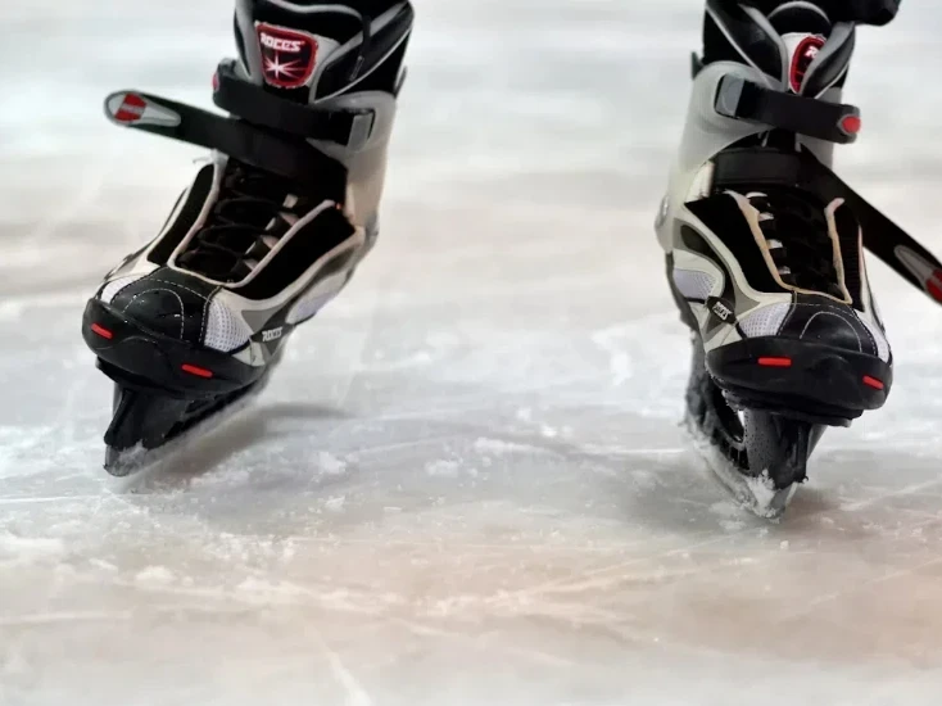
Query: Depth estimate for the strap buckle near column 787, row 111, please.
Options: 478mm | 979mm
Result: 979mm
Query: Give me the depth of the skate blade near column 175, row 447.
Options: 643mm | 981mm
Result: 981mm
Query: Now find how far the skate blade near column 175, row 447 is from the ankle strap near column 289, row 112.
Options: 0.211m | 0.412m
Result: 0.211m
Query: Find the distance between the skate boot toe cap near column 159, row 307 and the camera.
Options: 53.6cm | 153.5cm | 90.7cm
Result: 90.7cm
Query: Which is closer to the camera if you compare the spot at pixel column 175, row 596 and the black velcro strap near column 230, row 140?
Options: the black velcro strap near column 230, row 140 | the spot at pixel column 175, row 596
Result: the spot at pixel column 175, row 596
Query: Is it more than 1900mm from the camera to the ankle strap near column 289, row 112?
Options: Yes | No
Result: No
